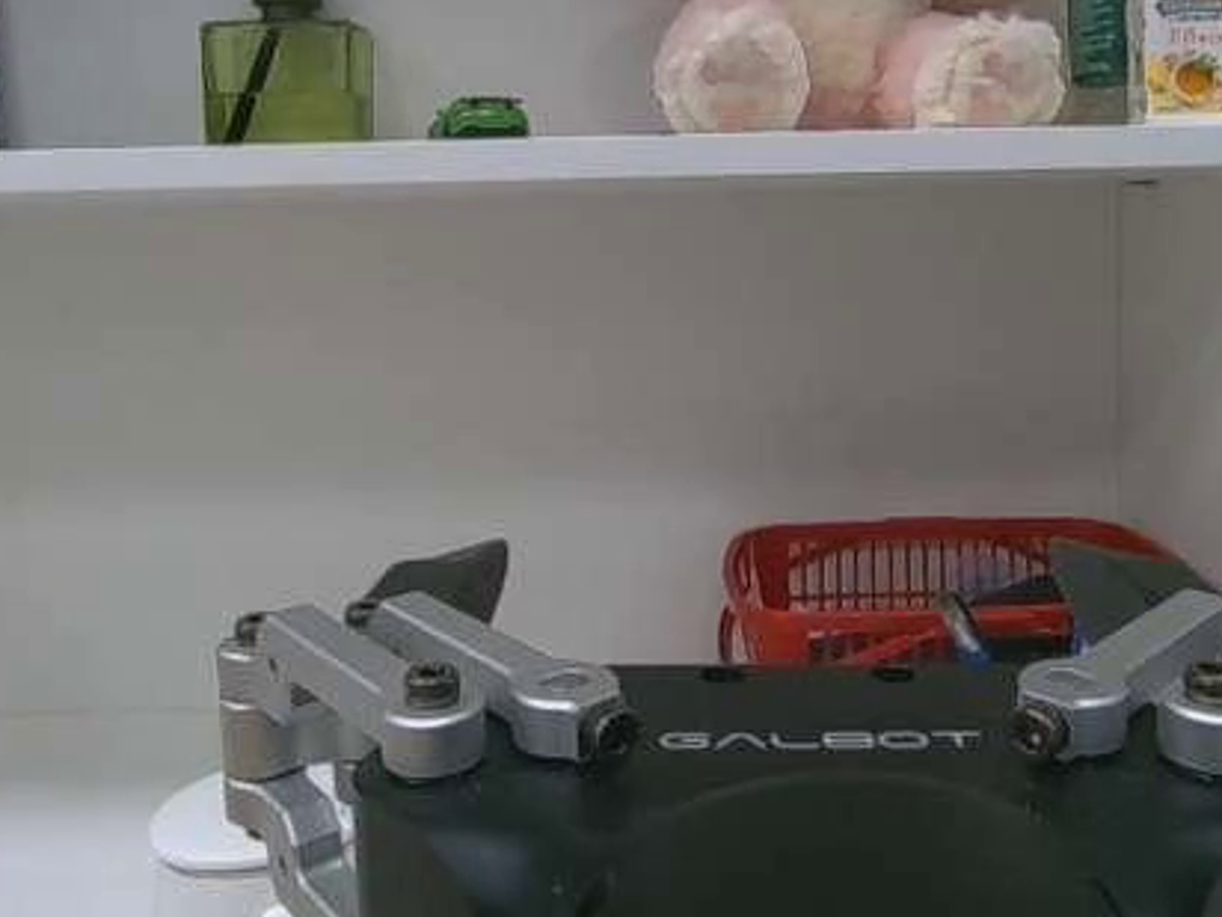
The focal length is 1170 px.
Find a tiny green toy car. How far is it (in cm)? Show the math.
Location: (476, 114)
Opposite edges: (434, 117), (529, 117)
Span in pixels = 529 - 434 = 95 px
Real span ≈ 4.3 cm
Distance = focal length · real span / span in pixels = 1170 · 4.3 / 95 = 53.0 cm
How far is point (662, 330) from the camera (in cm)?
73.6
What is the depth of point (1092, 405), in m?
0.742
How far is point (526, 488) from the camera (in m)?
0.741
